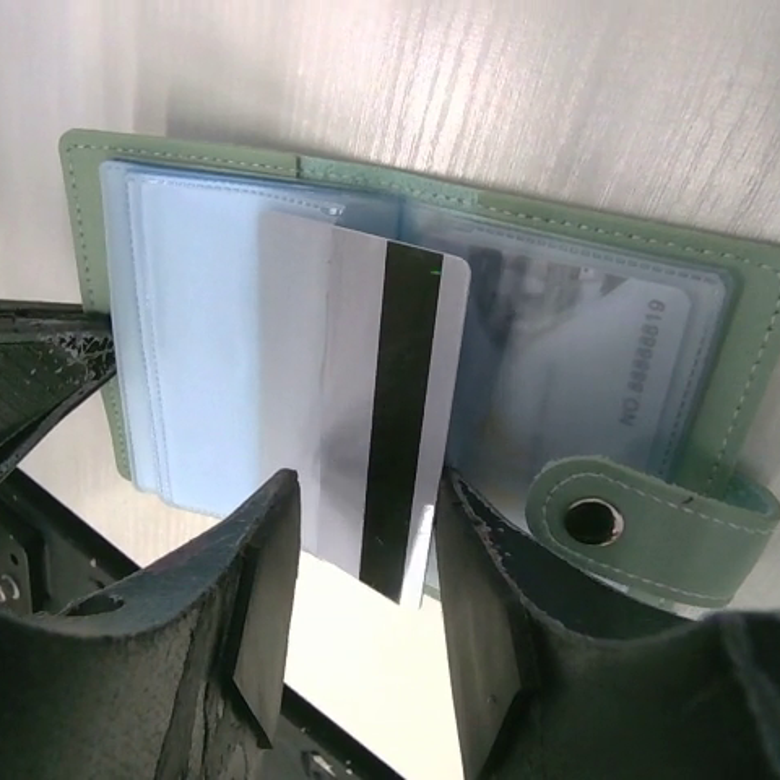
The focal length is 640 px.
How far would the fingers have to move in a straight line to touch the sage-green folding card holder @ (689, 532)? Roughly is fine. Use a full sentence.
The Euclidean distance from the gripper fingertips to the sage-green folding card holder is 7 centimetres.
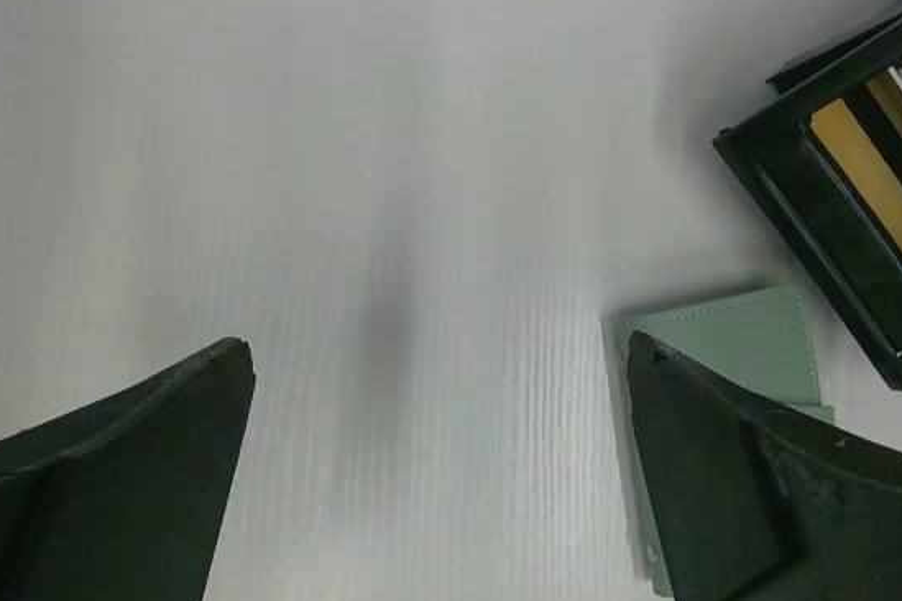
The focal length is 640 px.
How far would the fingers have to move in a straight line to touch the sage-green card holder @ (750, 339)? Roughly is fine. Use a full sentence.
The Euclidean distance from the gripper fingertips to the sage-green card holder is 16 centimetres.
